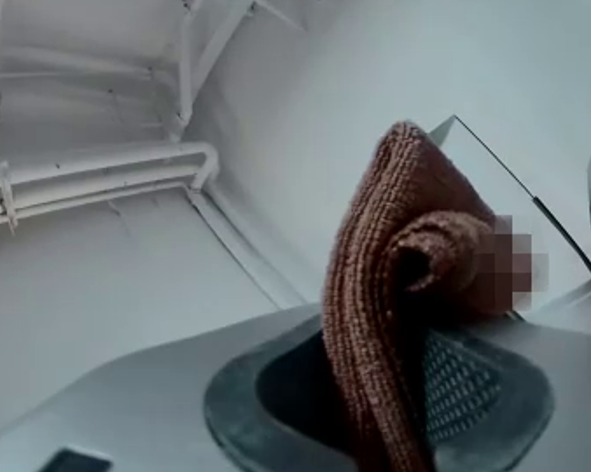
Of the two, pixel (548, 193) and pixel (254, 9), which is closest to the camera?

pixel (548, 193)

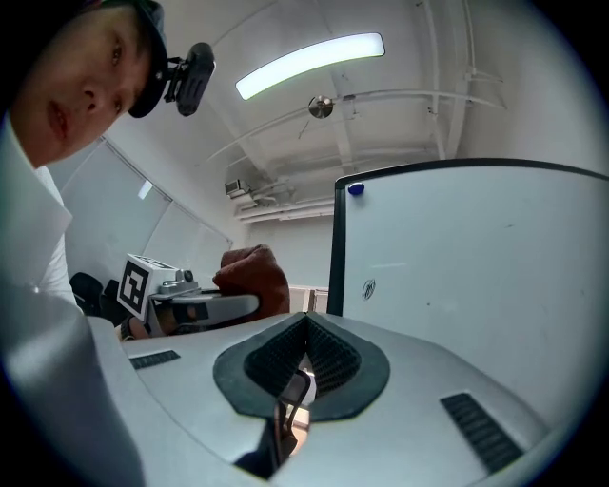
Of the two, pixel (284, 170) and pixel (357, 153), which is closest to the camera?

pixel (357, 153)

